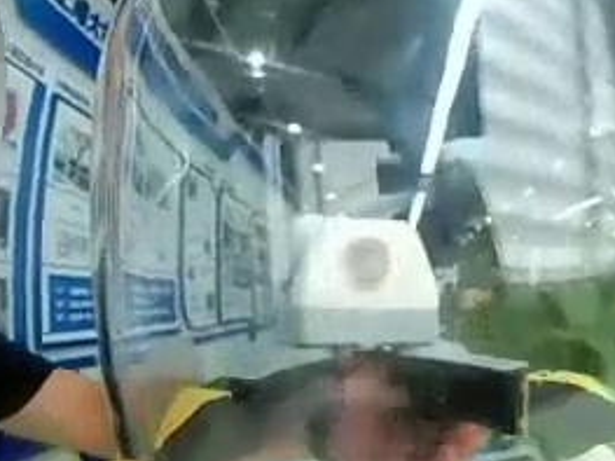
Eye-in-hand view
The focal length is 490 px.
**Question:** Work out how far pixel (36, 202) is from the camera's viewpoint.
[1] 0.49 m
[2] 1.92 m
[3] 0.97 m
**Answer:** 2

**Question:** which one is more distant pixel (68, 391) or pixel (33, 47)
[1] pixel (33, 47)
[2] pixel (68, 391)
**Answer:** 1

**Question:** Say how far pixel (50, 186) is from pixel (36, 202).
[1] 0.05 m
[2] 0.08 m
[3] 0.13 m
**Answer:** 3

